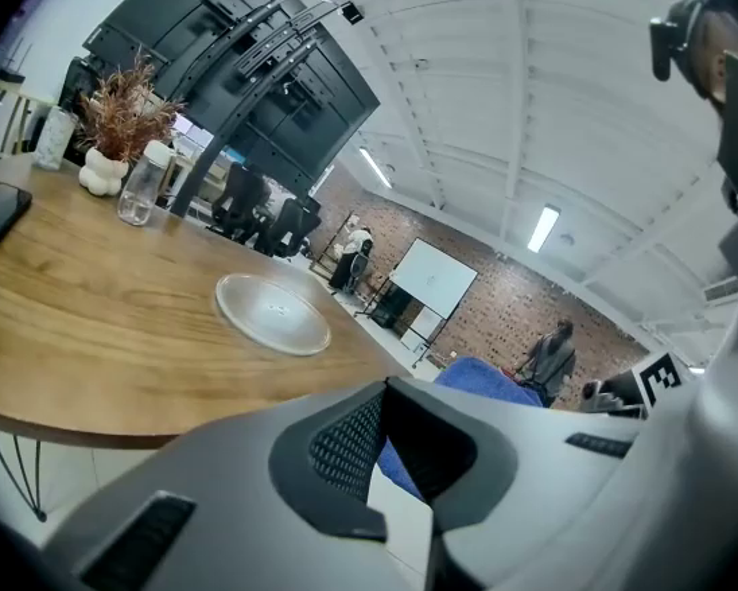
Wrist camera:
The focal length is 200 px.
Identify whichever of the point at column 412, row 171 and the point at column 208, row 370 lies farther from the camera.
point at column 412, row 171
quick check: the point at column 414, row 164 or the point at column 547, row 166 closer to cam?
point at column 547, row 166
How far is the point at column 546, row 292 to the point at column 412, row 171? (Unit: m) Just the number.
3.29
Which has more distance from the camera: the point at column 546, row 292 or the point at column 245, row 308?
point at column 546, row 292
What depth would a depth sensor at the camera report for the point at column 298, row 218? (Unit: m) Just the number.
2.25
